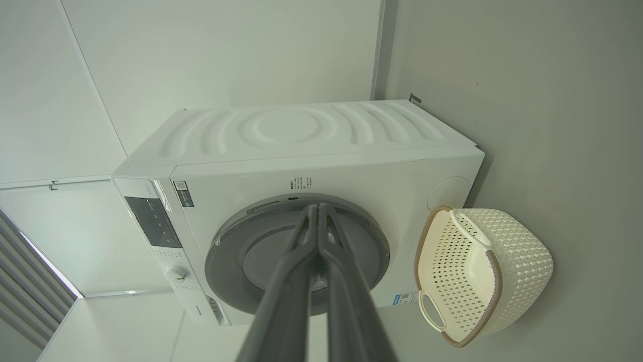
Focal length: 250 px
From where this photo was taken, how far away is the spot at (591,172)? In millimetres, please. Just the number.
286

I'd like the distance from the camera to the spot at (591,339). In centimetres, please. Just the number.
29.2

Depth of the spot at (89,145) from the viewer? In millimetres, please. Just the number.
890

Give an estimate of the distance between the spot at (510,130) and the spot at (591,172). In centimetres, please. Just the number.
13.5

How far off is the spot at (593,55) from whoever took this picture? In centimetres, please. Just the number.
27.0

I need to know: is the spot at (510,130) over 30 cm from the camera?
yep

